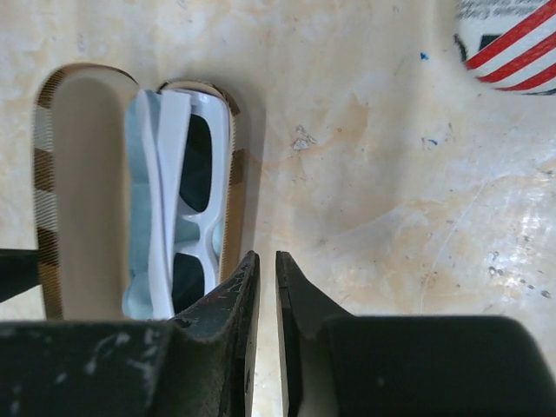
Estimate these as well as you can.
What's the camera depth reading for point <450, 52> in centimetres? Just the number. 13.2
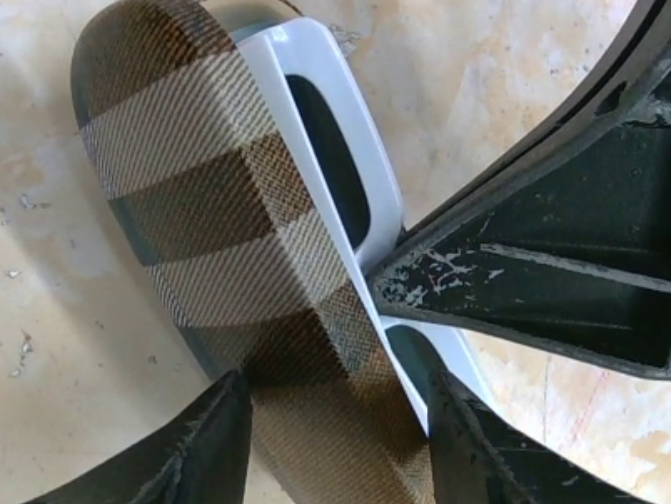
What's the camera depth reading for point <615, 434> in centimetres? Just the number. 29.0
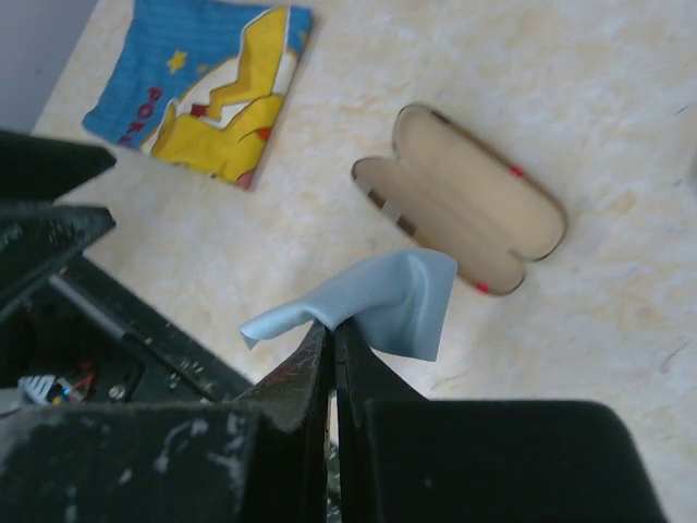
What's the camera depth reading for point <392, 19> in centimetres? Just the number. 40.8
